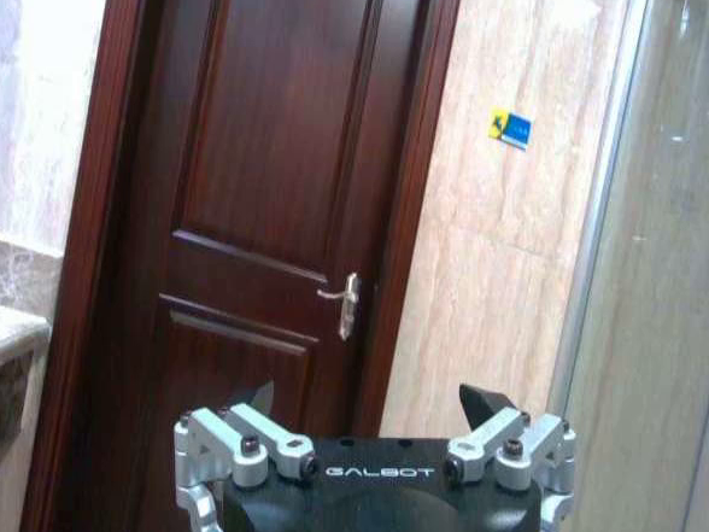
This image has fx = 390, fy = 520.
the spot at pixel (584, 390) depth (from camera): 112.1 centimetres
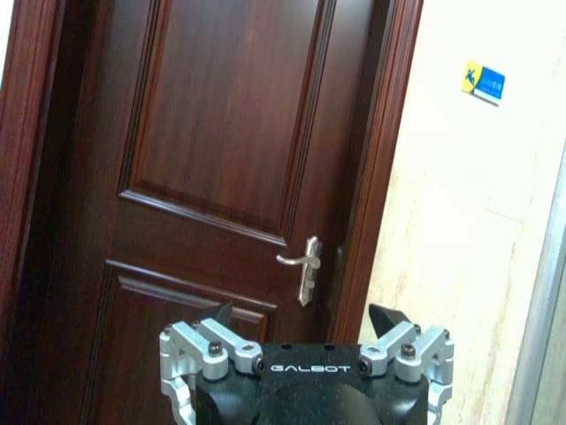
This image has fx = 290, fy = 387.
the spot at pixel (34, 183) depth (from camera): 59.2 centimetres
